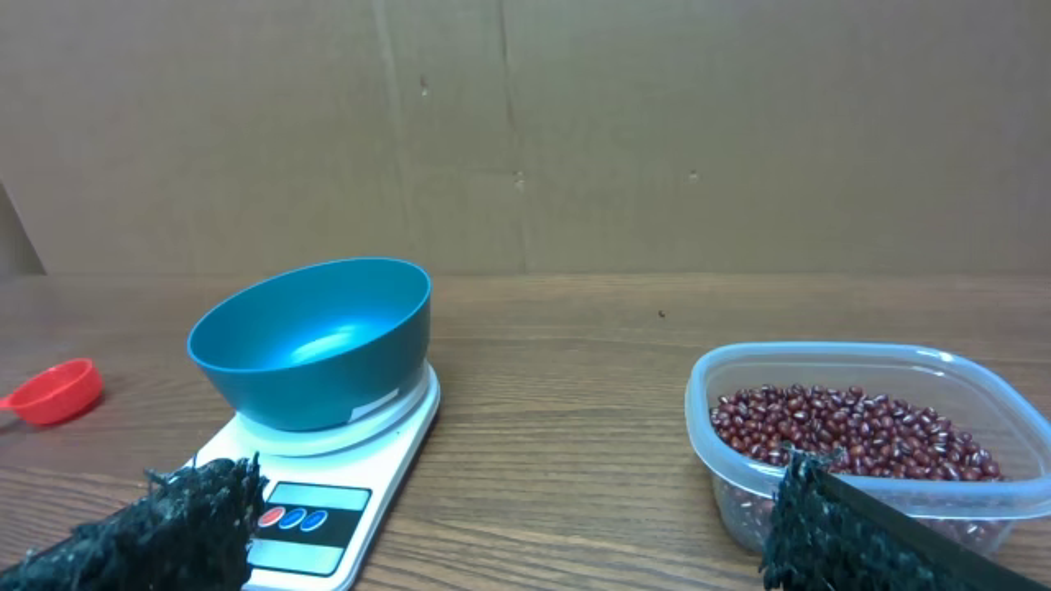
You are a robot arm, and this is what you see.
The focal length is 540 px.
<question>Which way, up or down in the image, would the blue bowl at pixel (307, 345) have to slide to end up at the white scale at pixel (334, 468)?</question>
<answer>down</answer>
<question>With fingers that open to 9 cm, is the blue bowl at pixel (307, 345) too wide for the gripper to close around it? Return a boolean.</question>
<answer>true</answer>
